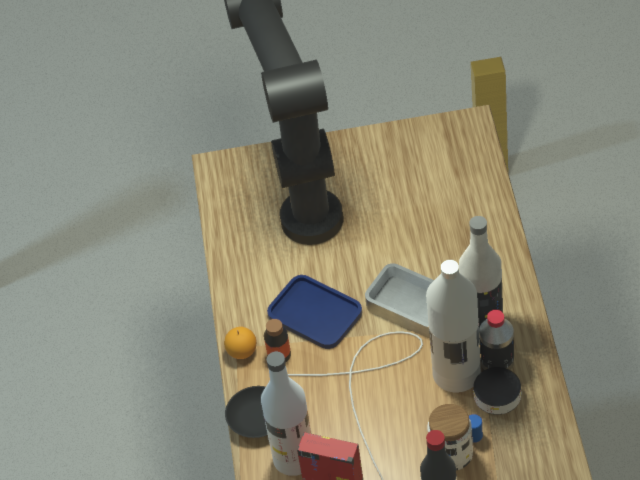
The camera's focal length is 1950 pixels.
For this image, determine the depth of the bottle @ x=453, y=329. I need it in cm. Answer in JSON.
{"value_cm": 337}

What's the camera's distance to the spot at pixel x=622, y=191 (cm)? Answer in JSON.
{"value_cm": 498}

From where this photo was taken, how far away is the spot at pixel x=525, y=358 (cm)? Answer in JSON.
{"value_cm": 356}

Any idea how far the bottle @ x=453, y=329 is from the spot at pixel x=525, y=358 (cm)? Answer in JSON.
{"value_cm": 24}

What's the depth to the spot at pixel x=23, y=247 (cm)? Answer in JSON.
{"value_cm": 505}

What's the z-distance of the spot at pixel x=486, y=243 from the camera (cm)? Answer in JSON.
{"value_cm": 341}

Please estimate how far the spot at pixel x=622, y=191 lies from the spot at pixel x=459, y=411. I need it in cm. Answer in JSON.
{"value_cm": 175}

